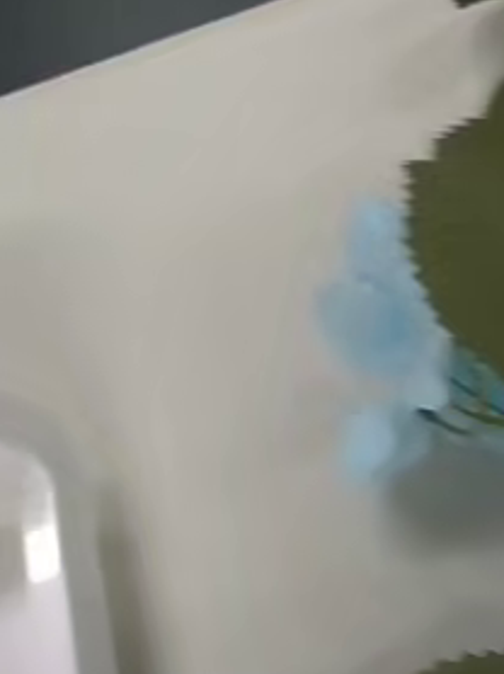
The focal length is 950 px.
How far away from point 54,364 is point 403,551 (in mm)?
140

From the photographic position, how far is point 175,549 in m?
0.310

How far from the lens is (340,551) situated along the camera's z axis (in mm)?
297

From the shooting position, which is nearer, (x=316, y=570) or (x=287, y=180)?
(x=316, y=570)

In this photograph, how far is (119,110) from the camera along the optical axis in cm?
38.6

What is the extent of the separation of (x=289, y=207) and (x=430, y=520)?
123 millimetres

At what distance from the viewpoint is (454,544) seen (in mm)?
290

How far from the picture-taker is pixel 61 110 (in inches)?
15.50

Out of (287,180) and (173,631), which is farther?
(287,180)

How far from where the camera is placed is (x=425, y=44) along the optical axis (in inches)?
14.22

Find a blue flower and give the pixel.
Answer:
(401, 333)

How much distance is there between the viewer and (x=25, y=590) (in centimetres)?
30.7

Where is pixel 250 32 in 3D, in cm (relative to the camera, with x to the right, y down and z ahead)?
(0.0, -12.6, 38.5)

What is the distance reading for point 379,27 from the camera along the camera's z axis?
0.369 m

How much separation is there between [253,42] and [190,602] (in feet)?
0.719

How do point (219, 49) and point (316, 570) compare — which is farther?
point (219, 49)

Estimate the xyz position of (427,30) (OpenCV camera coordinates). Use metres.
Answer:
(0.069, -0.120, 0.364)

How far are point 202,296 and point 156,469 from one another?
64 mm
